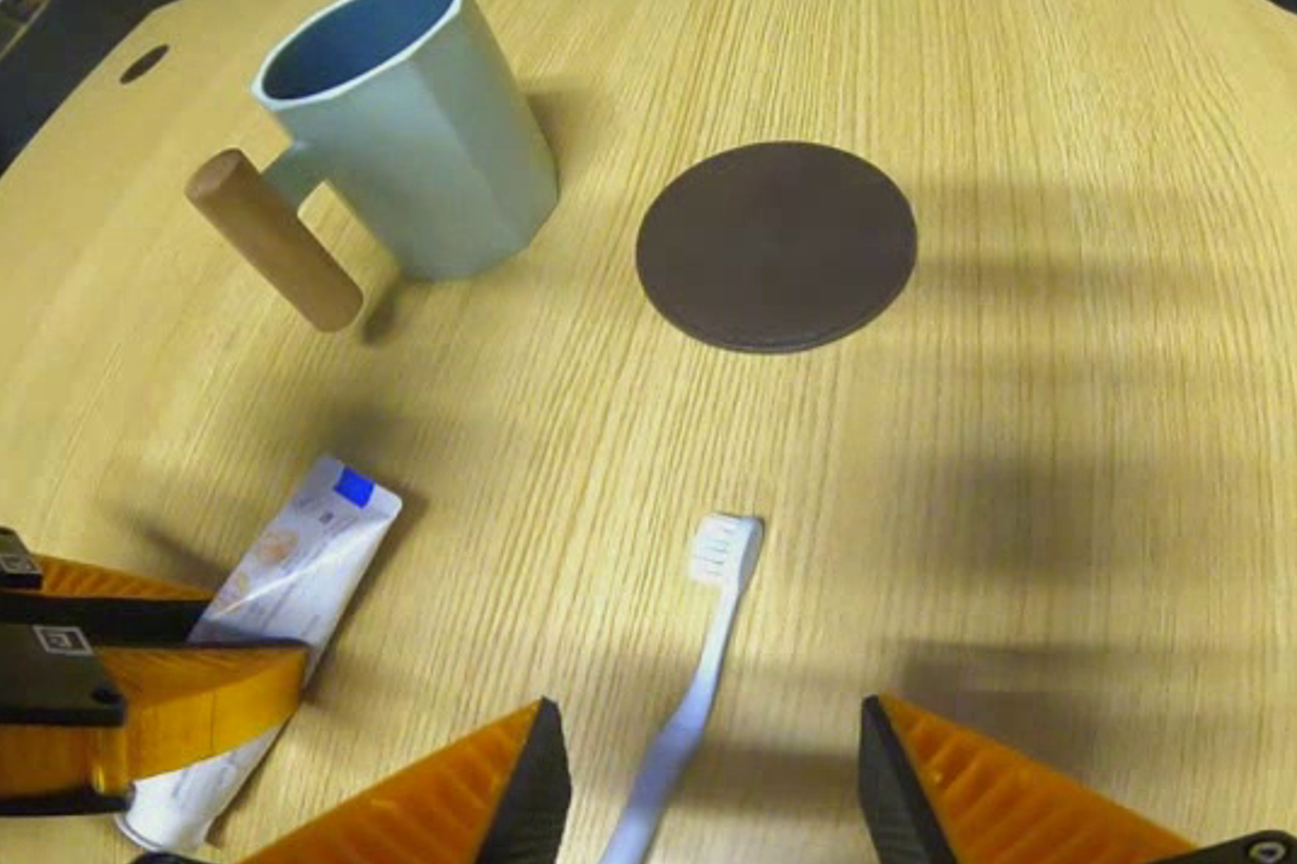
Question: Planning a pinch grasp on the dark round coaster at (775, 250): how wide is it?
(A) 28 mm (B) 49 mm (C) 16 mm (D) 86 mm
Answer: (D)

